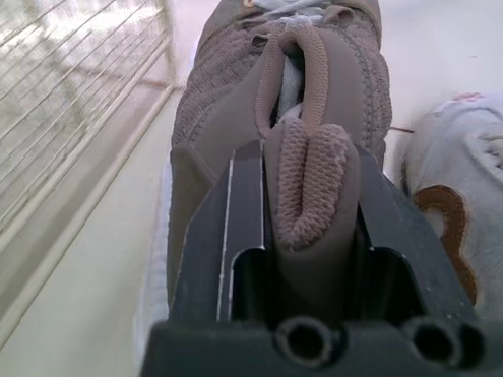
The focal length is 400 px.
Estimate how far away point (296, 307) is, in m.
0.066
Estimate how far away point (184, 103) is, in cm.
13.8
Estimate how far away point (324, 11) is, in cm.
15.5
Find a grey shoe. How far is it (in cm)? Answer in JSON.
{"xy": [290, 73], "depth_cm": 10.8}
